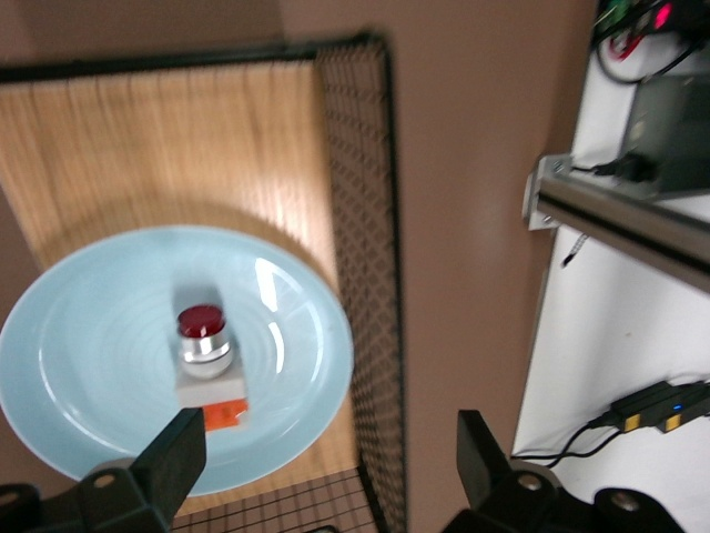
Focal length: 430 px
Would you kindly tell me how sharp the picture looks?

Slightly soft and grainy

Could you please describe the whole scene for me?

A light blue plate holding a small item with a dark red top, a silver band and an orange patch sits on a wooden surface beside black mesh. Two black gripper fingers reach in from the bottom edge. On the right, a metal bar, dark boxes and black cables stand out against a white surface.

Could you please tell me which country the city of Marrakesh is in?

Marrakesh is in Morocco.

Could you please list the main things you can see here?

I can see a plate, a small red-topped item, a wooden surface, black mesh, gripper fingers, a metal bar, dark boxes and cables.

How far must the end effector travel sideways and vertically to aim directly at the plate seen at x=90, y=368? Answer in a sentence.

Jog 140 millimetres left and 2 millimetres up.

how far r the fingers from the button seen at x=205, y=353
Answer in a sentence.

The button seen at x=205, y=353 is 95 millimetres away.

